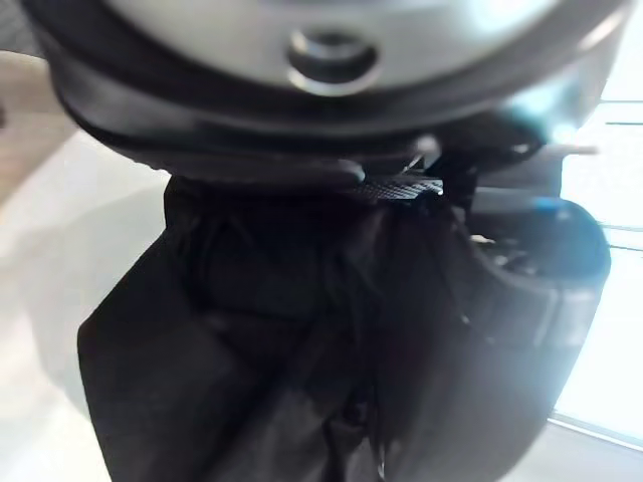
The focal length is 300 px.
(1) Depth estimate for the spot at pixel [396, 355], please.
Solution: 6.1 cm.
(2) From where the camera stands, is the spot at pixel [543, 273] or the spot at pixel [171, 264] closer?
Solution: The spot at pixel [543, 273].
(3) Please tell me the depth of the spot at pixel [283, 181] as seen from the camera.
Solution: 7.0 cm.
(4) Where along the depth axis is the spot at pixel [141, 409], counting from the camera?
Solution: 7.1 cm.
